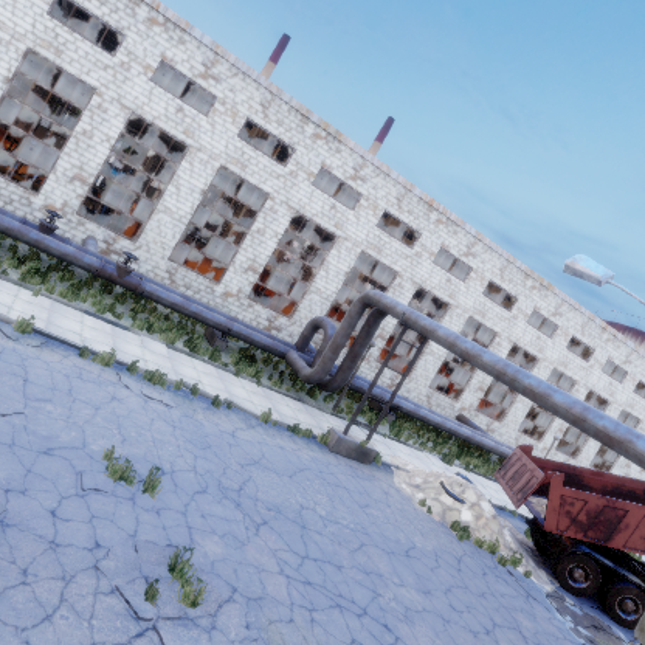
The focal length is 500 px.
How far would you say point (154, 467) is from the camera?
400 inches

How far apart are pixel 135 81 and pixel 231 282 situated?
33.5 feet

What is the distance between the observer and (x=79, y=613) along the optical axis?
6.41m

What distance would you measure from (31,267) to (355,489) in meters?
12.2

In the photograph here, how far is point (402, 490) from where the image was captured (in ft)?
57.2

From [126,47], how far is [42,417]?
16424 mm

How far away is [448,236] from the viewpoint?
28981 millimetres

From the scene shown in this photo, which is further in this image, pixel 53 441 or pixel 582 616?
pixel 582 616

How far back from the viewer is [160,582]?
25.1ft

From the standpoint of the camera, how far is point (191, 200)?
72.4 feet

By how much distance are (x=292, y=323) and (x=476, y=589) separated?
1529 centimetres

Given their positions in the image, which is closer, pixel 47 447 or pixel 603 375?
pixel 47 447

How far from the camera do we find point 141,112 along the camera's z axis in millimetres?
19813

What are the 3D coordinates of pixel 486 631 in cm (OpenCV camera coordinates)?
(346, 656, 1223)

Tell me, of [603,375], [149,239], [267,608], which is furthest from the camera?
[603,375]

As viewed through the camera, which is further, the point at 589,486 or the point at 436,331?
the point at 589,486

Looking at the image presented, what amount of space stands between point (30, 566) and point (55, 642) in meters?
1.06

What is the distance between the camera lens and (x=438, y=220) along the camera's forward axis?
28.3m

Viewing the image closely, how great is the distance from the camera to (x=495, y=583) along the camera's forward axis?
15.0 metres

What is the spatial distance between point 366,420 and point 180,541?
15.5 m

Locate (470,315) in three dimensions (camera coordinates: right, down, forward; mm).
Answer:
(8954, -672, 31690)

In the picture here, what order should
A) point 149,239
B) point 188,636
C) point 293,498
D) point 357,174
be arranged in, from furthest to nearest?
point 357,174
point 149,239
point 293,498
point 188,636

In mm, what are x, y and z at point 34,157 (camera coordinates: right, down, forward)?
(-19052, -10919, 30037)
